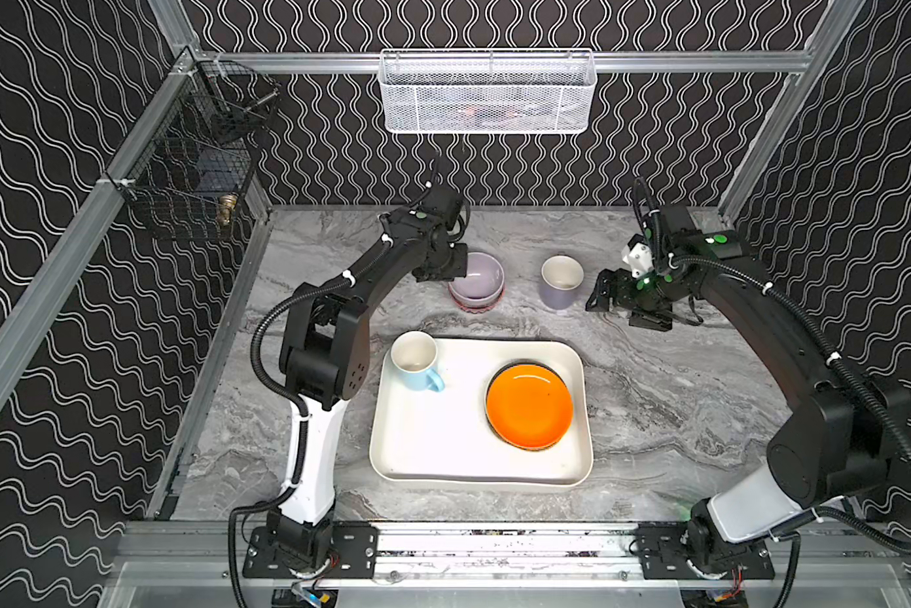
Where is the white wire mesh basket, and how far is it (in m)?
(486, 92), 0.617 m
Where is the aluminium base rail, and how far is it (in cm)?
(417, 555), 76.8 cm
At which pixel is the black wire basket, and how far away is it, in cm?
(198, 164), 92.6 cm
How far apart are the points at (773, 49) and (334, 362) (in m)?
0.987
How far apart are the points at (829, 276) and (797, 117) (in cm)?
34.2
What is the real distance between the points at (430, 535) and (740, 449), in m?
0.555
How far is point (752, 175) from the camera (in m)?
1.147
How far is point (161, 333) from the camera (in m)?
0.867
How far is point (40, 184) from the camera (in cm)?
61.8
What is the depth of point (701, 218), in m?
1.210
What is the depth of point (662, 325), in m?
0.777
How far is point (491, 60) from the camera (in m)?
0.926
